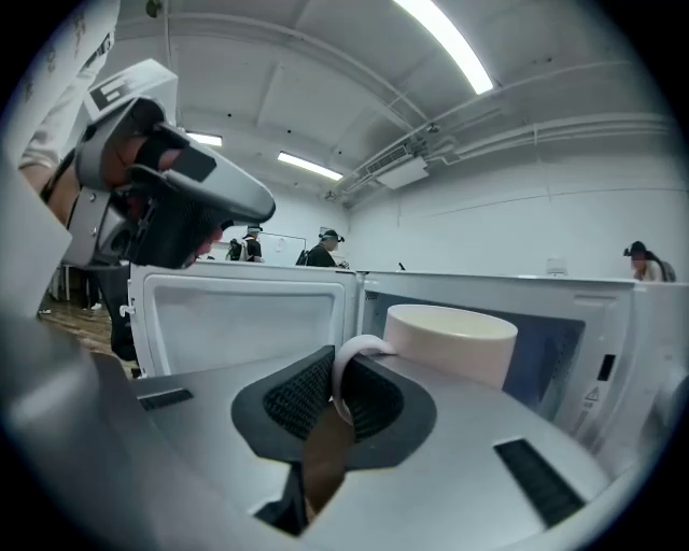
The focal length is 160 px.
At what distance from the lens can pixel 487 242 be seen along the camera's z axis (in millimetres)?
1818

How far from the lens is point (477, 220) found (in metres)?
1.931

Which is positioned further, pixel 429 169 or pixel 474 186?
pixel 429 169

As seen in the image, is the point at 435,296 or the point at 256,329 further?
the point at 256,329

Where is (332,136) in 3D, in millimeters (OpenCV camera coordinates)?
(-192, -2445, 2432)

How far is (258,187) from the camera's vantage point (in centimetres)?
9.9

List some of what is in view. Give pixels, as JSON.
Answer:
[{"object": "cup", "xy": [451, 340]}]

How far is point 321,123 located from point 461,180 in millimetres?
2489

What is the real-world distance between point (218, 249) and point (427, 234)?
433.3 cm

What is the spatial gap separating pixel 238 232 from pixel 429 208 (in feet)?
13.187

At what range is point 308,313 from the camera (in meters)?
0.245

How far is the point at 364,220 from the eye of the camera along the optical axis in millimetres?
4114

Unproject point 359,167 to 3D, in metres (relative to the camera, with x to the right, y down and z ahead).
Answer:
(0.297, -1.912, 2.676)

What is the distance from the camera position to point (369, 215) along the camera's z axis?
12.976ft

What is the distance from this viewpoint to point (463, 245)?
2.117 meters

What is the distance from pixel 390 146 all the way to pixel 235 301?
109.45 inches

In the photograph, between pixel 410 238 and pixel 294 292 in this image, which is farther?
pixel 410 238

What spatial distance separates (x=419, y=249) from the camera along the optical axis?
9.130 ft
